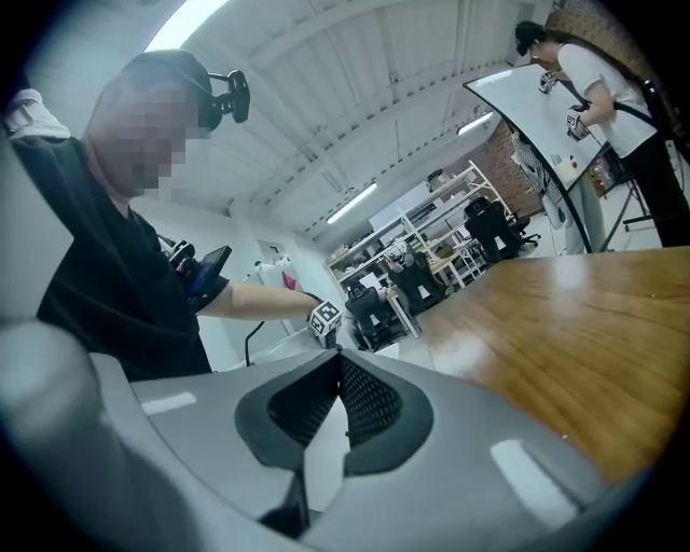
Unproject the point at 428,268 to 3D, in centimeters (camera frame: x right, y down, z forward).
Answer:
(101.4, -2.5, 183.3)

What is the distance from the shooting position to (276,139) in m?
1.434

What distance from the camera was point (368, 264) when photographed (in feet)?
10.337

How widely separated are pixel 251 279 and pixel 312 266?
2063 mm

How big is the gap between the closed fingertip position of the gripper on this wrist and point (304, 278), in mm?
2143

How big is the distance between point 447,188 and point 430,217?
48.44 inches

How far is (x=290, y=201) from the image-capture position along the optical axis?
2.330m

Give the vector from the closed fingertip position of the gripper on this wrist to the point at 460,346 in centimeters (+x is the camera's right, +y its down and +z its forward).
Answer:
(34.5, 16.6, 28.3)

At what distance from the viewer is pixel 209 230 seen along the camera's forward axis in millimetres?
1439

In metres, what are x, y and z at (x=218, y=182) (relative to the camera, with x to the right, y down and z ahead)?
(-1.433, -1.010, 1.462)

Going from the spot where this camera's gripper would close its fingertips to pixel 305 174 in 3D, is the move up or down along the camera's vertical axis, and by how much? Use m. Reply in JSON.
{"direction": "up", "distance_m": 1.405}

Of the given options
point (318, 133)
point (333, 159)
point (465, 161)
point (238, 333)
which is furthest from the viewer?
point (465, 161)

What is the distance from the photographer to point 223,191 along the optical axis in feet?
5.274

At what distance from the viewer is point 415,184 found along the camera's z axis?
328.4 cm

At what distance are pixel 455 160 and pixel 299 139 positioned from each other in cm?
353.5

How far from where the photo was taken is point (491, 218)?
144.9 cm

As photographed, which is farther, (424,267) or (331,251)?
(331,251)

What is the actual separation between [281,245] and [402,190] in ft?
9.399

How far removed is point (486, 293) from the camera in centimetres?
55.3

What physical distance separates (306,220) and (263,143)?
1958mm

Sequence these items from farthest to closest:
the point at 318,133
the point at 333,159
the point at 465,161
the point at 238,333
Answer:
the point at 465,161
the point at 333,159
the point at 318,133
the point at 238,333

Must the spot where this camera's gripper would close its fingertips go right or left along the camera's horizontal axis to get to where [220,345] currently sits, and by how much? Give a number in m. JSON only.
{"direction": "left", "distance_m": 0.914}

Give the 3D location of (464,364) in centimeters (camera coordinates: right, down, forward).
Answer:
(29.7, 23.3, 31.8)

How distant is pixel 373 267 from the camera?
3.471 m

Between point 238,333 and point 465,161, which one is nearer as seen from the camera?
point 238,333

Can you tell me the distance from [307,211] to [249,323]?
2580mm

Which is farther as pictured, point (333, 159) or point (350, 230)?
point (350, 230)
